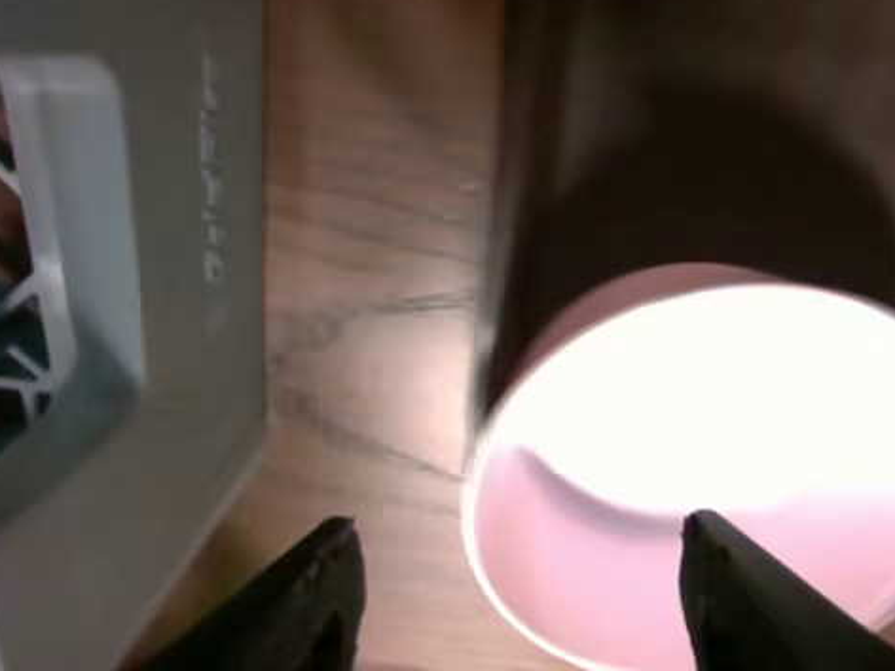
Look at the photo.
Would packing the white cup away shrink the tally of items right of the gripper in the camera's view?
1. no 2. yes
2
Measured horizontally, which side edge of the photo is a longer distance from the white cup: right or left?
1. left 2. right
1
